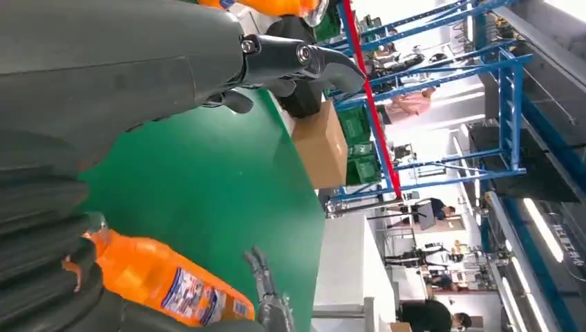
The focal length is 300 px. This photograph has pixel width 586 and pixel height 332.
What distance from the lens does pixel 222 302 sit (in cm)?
41.8

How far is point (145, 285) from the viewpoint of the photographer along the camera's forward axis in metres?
0.309

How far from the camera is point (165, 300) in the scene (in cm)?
32.7

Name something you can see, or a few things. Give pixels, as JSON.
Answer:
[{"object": "bottle", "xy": [166, 287]}]

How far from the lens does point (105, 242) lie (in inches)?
11.58

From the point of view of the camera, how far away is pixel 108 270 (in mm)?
285
